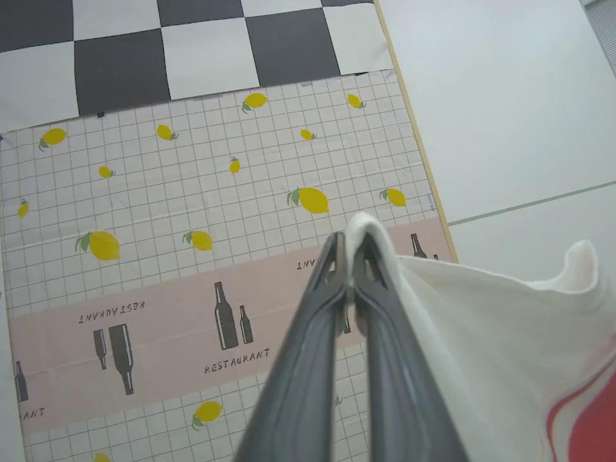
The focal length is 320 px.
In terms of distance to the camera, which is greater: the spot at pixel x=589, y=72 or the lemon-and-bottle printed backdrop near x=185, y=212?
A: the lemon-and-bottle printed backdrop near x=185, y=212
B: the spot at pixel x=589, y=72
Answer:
B
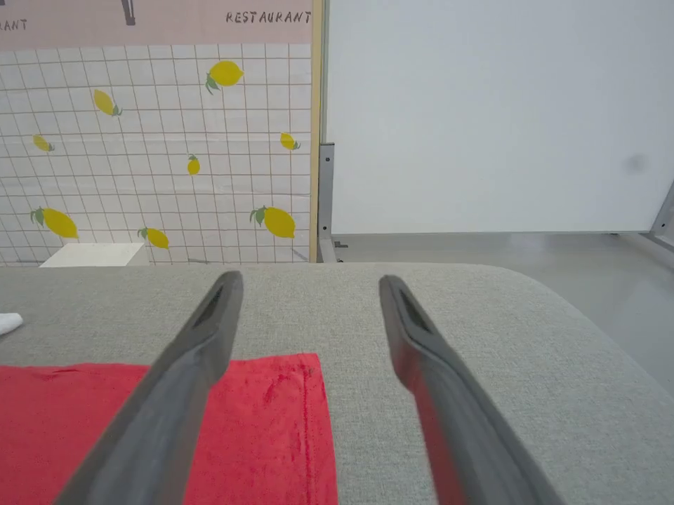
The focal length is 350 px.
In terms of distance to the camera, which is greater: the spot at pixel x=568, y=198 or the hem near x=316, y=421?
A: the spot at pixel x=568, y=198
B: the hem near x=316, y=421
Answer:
A
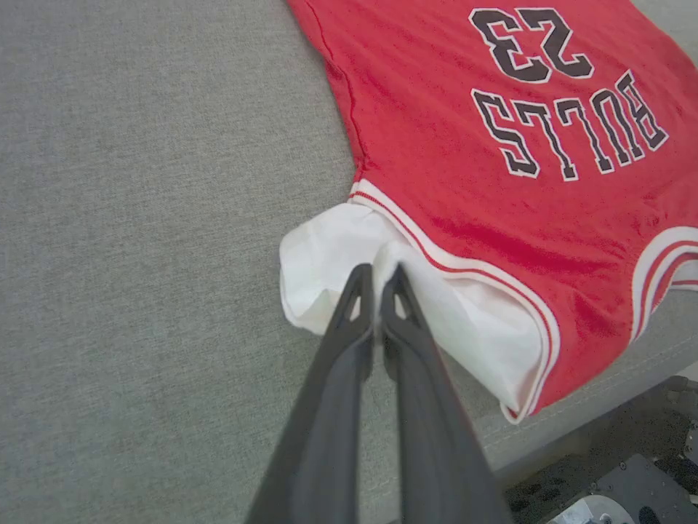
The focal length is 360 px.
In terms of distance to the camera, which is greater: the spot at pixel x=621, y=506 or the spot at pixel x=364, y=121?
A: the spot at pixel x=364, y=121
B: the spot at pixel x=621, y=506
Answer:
B
